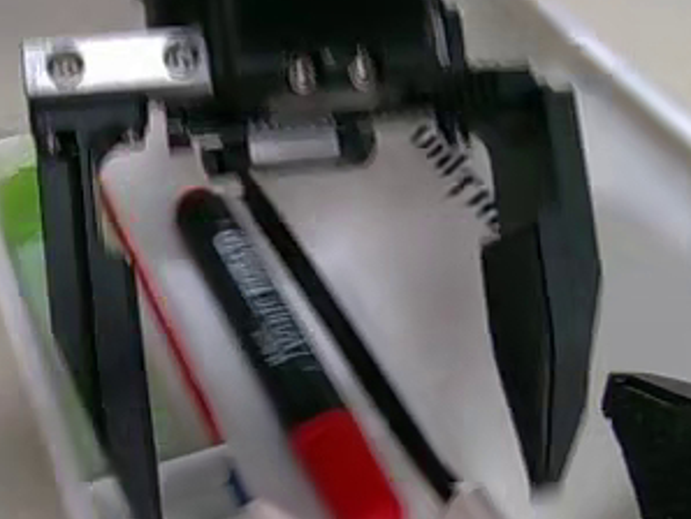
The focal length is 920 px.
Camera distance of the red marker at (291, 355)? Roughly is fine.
Around 250mm.
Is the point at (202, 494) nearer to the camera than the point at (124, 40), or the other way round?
The point at (124, 40) is the nearer one.
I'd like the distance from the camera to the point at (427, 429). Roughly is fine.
249mm or so.
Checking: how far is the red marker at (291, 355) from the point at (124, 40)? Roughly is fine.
approx 116mm
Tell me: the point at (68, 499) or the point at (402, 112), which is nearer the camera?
Going with the point at (402, 112).
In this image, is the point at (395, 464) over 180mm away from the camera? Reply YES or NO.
YES
